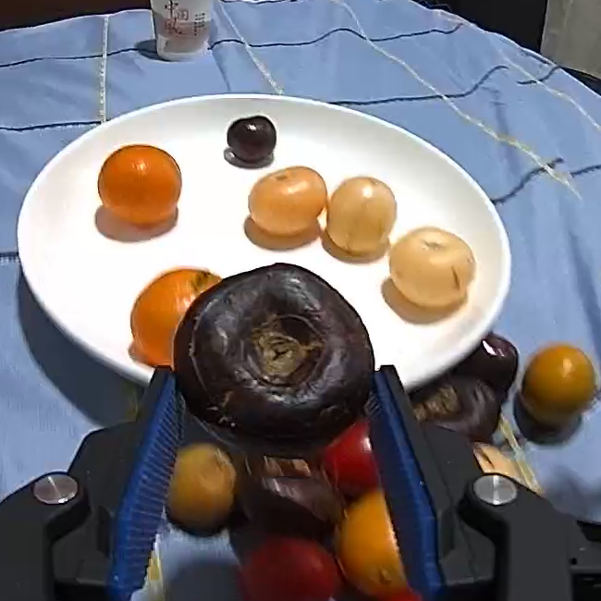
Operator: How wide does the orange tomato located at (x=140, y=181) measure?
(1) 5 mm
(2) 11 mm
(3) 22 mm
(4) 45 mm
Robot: (4) 45 mm
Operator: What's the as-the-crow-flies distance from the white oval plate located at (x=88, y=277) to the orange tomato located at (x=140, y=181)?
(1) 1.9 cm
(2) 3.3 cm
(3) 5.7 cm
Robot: (3) 5.7 cm
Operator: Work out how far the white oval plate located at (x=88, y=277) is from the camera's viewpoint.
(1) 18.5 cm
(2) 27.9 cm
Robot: (2) 27.9 cm
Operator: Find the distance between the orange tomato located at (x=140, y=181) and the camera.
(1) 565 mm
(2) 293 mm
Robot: (2) 293 mm
